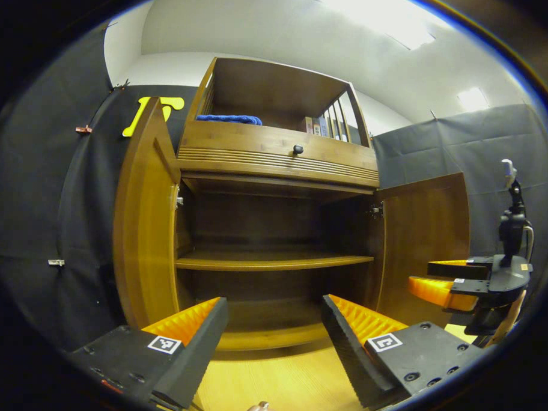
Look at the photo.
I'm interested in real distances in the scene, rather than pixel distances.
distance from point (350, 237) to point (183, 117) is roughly 99.6 cm
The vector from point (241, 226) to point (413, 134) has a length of 139.1 cm.
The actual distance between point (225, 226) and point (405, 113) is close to 297.9 cm.
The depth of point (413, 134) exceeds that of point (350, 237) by 41.9 cm.
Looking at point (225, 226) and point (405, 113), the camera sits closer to point (225, 226).
